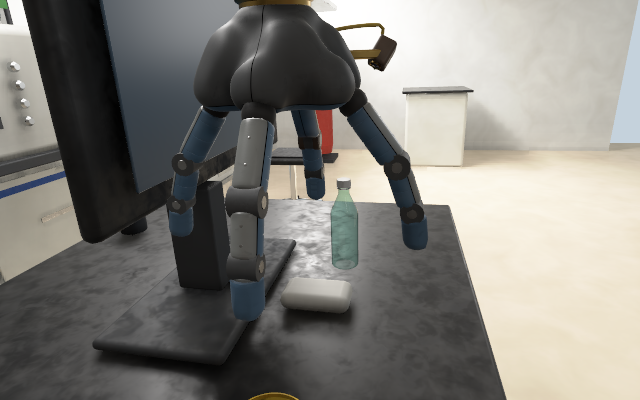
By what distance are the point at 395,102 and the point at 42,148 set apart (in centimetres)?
493.7

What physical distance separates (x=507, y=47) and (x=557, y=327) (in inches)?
186.87

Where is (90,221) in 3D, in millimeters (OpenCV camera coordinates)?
(-271, 25, 465)

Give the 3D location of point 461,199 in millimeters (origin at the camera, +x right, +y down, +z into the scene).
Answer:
(1421, -5, 3960)

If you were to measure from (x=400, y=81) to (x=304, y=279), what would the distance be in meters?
5.741

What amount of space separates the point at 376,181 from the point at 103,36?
4.310 meters

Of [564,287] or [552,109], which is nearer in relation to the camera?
[564,287]

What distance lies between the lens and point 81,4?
43.5 centimetres

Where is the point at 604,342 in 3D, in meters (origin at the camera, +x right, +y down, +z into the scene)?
(1.379, 0.691, 1.912)

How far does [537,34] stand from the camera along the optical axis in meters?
5.452

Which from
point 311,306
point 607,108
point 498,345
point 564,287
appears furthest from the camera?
point 607,108

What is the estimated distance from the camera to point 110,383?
1.888 ft

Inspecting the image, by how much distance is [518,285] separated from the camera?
7.939ft

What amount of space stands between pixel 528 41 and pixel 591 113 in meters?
1.379

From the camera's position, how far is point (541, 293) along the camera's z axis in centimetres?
232.9

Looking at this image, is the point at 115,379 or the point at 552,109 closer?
the point at 115,379

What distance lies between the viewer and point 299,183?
185.64 inches

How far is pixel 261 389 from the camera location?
554mm

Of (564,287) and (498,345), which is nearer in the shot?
(498,345)

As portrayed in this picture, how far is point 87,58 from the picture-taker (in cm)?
44.5

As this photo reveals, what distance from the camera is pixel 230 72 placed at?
0.906 feet

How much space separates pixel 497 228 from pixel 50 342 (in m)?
3.214

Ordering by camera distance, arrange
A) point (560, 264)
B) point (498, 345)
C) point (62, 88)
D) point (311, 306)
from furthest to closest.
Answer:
point (560, 264)
point (498, 345)
point (311, 306)
point (62, 88)
